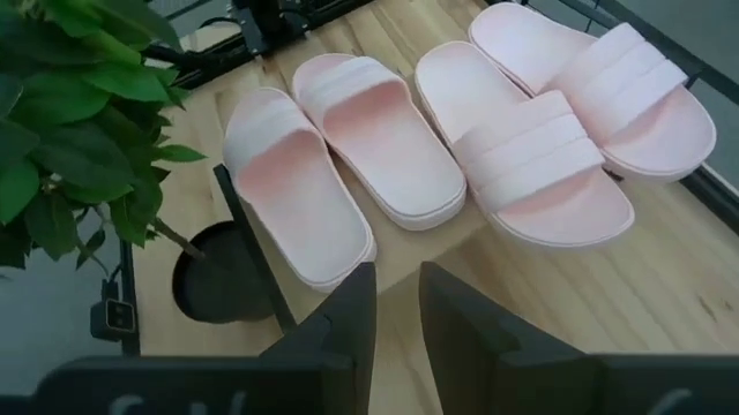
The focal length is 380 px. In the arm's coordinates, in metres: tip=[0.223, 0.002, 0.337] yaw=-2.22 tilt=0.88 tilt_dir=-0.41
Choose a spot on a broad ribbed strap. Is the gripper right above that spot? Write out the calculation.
Broad ribbed strap: pixel (358, 75)
Going straight down, the gripper lands at: (463, 372)
Error right in the picture ≈ -0.061 m
Error up in the picture ≈ 0.250 m
Picture right, in the arm's axes = (cos(yaw), sin(yaw)) = (cos(-2.22), sin(-2.22)) = (-0.605, -0.797)
Picture up, in the arm's axes = (-sin(yaw), cos(yaw)) = (0.797, -0.605)
Move = error right × picture right + error up × picture up = -0.061 × (-0.605, -0.797) + 0.250 × (0.797, -0.605) = (0.236, -0.103) m
Target = tip + move = (0.223, 0.002) + (0.236, -0.103) = (0.459, -0.101) m
Length of the move = √(0.236² + (-0.103)²) = 0.257 m
Lined up (within 0.02 m)? 0.257 ≥ 0.02, so no
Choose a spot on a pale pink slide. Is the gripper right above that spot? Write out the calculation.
Pale pink slide: pixel (648, 122)
Going straight down, the gripper lands at: (463, 372)
Error right in the picture ≈ 0.181 m
Error up in the picture ≈ 0.179 m
Picture right, in the arm's axes = (cos(yaw), sin(yaw)) = (cos(-2.22), sin(-2.22)) = (-0.605, -0.797)
Picture up, in the arm's axes = (-sin(yaw), cos(yaw)) = (0.797, -0.605)
Move = error right × picture right + error up × picture up = 0.181 × (-0.605, -0.797) + 0.179 × (0.797, -0.605) = (0.033, -0.253) m
Target = tip + move = (0.223, 0.002) + (0.033, -0.253) = (0.256, -0.251) m
Length of the move = √(0.033² + (-0.253)²) = 0.255 m
Lined up (within 0.02 m)? 0.255 ≥ 0.02, so no
